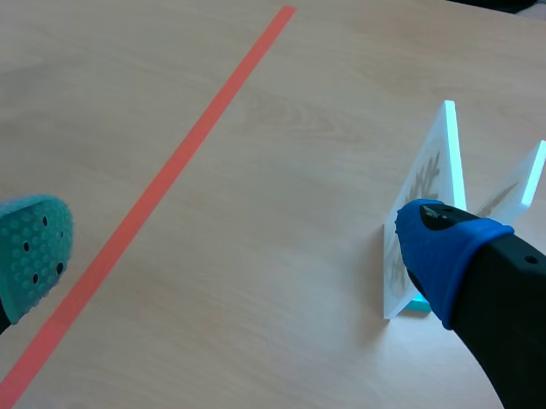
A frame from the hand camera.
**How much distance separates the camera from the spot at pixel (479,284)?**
Around 8.5 centimetres.

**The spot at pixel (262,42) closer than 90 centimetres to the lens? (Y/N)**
Y

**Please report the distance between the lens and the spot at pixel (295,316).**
The depth is 32.5 centimetres.

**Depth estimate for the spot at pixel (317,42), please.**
It's roughly 50.7 centimetres from the lens.

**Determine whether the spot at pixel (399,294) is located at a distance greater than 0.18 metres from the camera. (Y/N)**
Y

